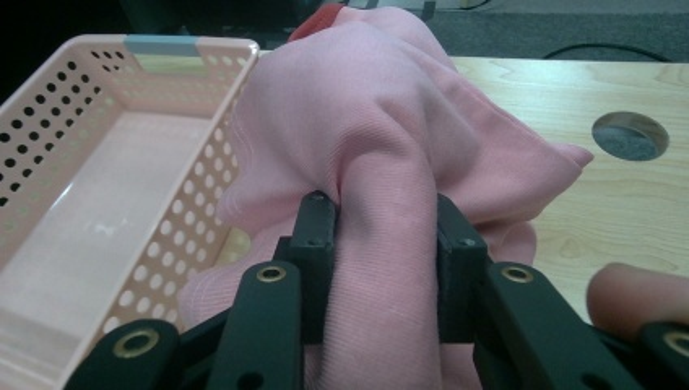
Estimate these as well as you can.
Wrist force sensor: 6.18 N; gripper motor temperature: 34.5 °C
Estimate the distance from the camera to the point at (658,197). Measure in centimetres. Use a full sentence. The range from the camera to the point at (658,197) is 24.1 cm.
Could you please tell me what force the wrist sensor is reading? The wrist force sensor is reading 6.18 N.
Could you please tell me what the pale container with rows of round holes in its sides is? A plastic basket
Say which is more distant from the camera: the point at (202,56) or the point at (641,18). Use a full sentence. Of the point at (202,56) and the point at (641,18), the one farther from the camera is the point at (641,18).
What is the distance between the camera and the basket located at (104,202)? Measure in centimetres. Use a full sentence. The distance from the camera to the basket located at (104,202) is 32.8 cm.
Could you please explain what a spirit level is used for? A spirit level is used to check whether a surface is perfectly horizontal or vertical.
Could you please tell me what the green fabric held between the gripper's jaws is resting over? The fabric is actually pink.
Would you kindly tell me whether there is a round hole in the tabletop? Yes, there is.
